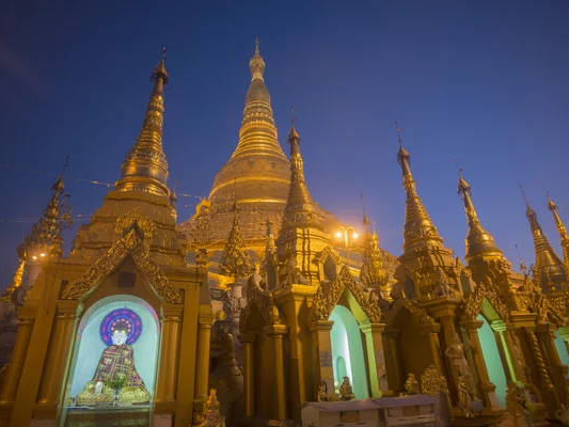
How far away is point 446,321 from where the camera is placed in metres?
9.55

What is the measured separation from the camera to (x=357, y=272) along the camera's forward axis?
24113 mm

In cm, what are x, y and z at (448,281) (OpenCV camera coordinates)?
(477, 197, 1103)

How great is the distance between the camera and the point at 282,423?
7.21m

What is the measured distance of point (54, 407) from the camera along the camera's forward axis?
603 cm

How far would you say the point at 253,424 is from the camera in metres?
8.05

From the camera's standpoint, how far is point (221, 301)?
1618 centimetres

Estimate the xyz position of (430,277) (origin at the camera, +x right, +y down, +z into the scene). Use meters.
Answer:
(4.34, 1.89, 11.27)

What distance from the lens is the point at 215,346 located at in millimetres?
10236

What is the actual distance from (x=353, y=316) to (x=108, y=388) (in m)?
5.19

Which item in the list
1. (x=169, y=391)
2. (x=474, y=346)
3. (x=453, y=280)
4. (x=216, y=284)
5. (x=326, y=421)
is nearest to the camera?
(x=326, y=421)

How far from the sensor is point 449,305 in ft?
31.7

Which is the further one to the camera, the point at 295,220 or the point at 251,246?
the point at 251,246

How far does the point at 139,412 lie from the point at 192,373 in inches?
41.8

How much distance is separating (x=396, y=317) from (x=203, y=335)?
5383 mm

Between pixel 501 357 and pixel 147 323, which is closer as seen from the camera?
pixel 147 323

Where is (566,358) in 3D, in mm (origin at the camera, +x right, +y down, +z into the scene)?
(11069, 5687, 14949)

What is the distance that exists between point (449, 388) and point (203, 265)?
6.40 m

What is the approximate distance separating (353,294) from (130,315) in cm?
473

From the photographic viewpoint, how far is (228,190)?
28.4 meters

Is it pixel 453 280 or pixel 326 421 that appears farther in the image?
pixel 453 280

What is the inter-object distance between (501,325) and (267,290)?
21.5ft

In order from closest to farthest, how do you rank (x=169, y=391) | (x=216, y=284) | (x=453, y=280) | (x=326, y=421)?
(x=326, y=421) < (x=169, y=391) < (x=453, y=280) < (x=216, y=284)
